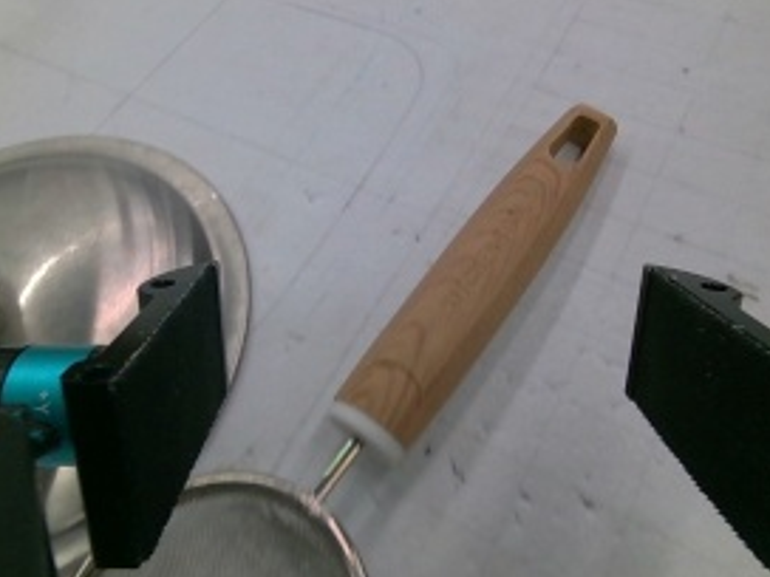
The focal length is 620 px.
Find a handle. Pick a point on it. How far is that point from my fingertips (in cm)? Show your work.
Where the fingertips would meet: at (420, 312), depth ~ 11.4 cm
Handle: at (477, 284), depth ~ 15.6 cm
Forward = object depth - fingertip depth = 15.6 - 11.4 = 4.2 cm
Right of the fingertips ~ 1.8 cm
Down from the fingertips ~ -0.4 cm
Distance = sqrt(forward**2 + right**2 + down**2) = sqrt(4.2**2 + 1.8**2 + (-0.4)**2) = 4.6 cm
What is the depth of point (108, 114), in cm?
22.5
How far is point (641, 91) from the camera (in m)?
0.20
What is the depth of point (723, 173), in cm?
18.6
